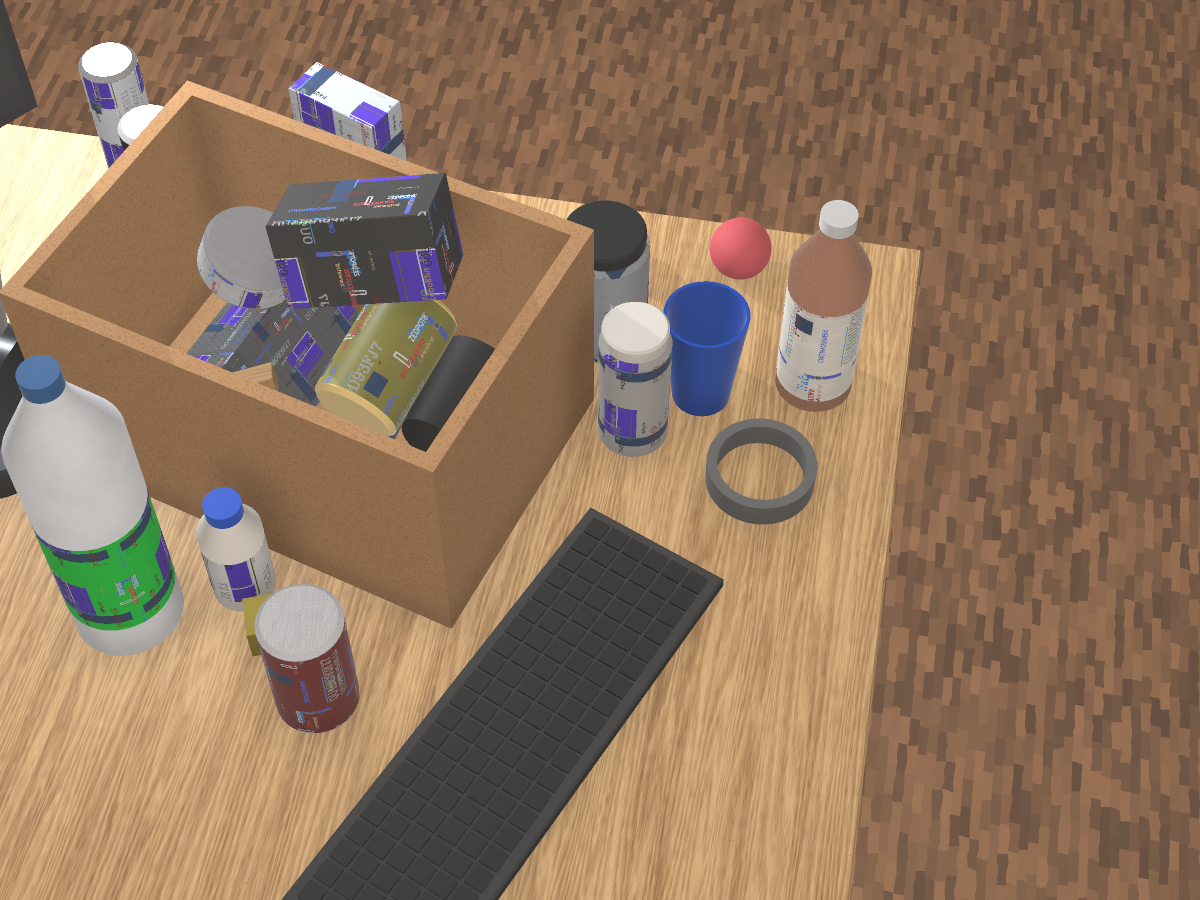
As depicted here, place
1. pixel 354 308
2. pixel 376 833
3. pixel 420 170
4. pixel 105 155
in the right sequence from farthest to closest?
1. pixel 105 155
2. pixel 354 308
3. pixel 420 170
4. pixel 376 833

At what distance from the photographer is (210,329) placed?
5.199 ft

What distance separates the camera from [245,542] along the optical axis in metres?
1.46

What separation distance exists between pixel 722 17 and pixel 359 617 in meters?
2.07

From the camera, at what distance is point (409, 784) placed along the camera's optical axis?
1415mm

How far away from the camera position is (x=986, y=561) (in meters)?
2.67

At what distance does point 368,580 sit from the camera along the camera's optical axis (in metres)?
1.52

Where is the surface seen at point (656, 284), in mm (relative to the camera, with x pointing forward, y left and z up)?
(1729, -52, 153)

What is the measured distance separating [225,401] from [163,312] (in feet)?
0.93

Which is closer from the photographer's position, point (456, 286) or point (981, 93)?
point (456, 286)

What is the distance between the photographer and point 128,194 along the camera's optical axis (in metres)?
1.52

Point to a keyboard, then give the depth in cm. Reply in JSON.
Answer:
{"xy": [518, 725], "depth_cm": 144.8}

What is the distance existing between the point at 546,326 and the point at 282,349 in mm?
254

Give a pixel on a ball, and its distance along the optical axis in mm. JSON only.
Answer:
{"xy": [740, 248], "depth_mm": 1689}

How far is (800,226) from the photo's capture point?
3041 mm

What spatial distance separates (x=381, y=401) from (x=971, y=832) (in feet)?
4.18

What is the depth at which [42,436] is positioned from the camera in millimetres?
1291

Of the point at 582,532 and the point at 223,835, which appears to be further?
the point at 582,532

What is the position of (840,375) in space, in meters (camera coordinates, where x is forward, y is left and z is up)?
(1.609, -0.207, 0.064)
